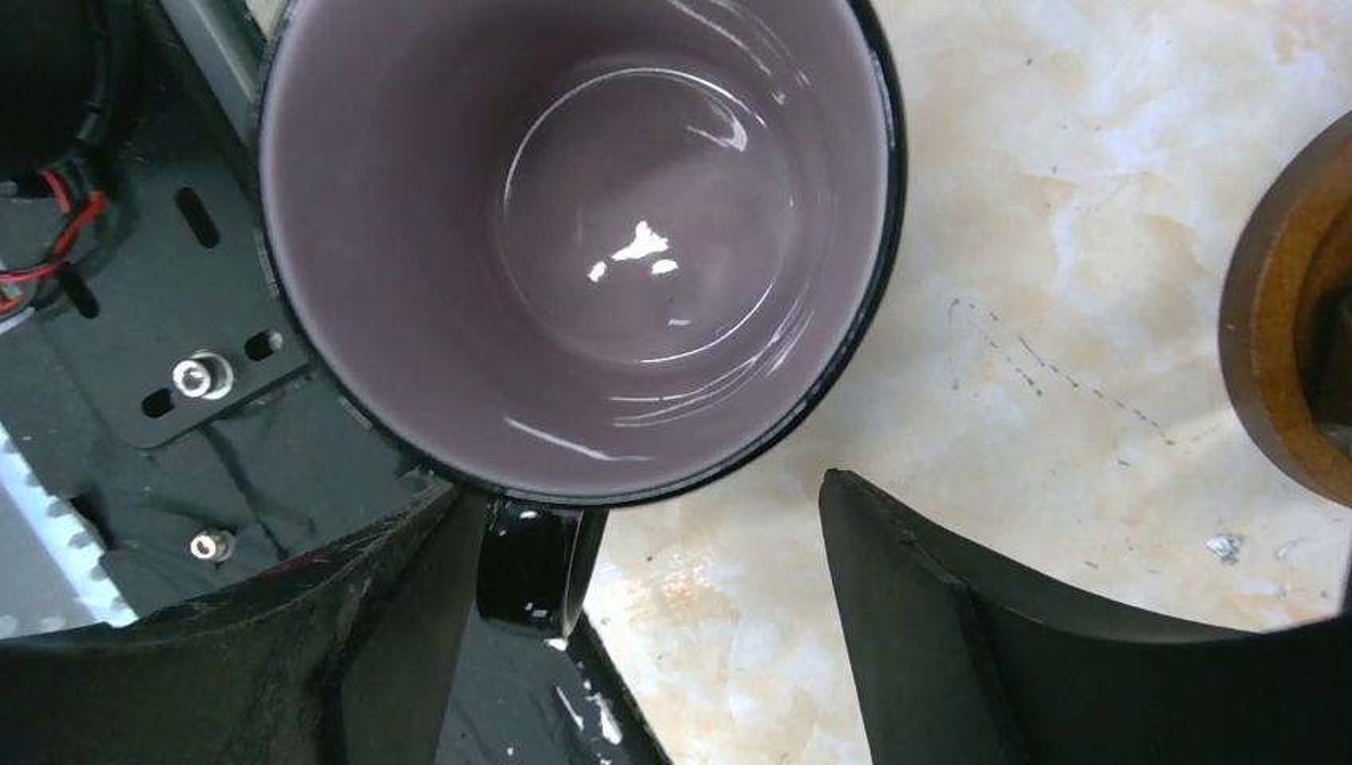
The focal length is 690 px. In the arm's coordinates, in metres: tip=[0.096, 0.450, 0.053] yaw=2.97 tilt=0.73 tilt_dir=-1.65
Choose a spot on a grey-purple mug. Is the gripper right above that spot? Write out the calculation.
Grey-purple mug: at (579, 190)
Spot straight below the gripper: (670, 445)
Error right in the picture ~ -0.017 m
Error up in the picture ~ 0.061 m
Picture right, in the arm's axes = (cos(yaw), sin(yaw)) = (cos(2.97), sin(2.97)) = (-0.985, 0.171)
Picture up, in the arm's axes = (-sin(yaw), cos(yaw)) = (-0.171, -0.985)
Move = error right * picture right + error up * picture up = -0.017 * (-0.985, 0.171) + 0.061 * (-0.171, -0.985) = (0.006, -0.063) m
New position = tip + move = (0.096, 0.450) + (0.006, -0.063) = (0.102, 0.387) m
Length of the move = sqrt(0.006**2 + (-0.063)**2) = 0.063 m
Lined up (within 0.02 m)? 0.063 >= 0.02, so no
